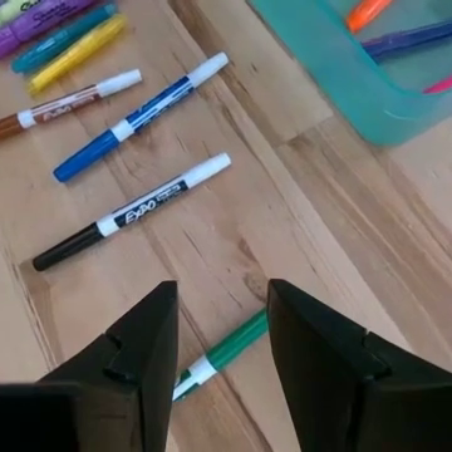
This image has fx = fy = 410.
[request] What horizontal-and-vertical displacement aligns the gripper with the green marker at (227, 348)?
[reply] right by 10 mm; down by 81 mm
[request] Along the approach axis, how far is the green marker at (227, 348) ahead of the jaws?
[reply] approximately 84 mm
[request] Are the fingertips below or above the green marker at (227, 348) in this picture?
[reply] above
